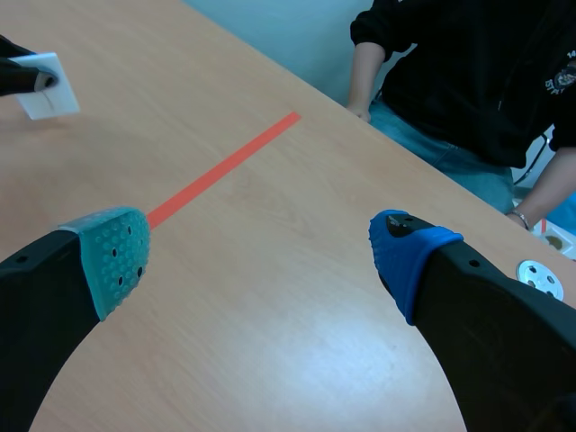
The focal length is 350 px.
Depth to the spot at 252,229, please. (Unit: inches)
approx. 17.8 in
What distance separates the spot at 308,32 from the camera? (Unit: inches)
approx. 41.1 in
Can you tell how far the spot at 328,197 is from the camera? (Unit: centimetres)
approx. 51.9 cm
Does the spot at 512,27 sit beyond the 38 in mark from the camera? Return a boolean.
false
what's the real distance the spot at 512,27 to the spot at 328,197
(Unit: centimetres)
approx. 52.9 cm
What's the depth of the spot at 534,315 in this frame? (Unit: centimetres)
approx. 6.4 cm
